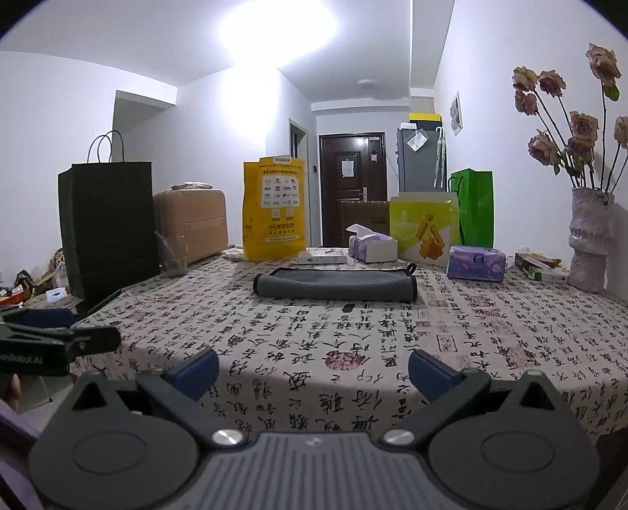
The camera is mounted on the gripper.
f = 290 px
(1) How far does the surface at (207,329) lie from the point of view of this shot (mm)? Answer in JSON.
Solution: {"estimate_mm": 395}
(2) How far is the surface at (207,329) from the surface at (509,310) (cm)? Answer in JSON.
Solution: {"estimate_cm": 48}
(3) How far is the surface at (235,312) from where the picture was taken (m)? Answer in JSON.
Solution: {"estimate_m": 0.46}
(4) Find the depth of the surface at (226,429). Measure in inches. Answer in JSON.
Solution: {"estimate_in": 2}
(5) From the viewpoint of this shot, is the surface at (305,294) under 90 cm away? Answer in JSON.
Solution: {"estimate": true}
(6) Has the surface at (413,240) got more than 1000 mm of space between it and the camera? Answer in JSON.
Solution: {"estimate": false}
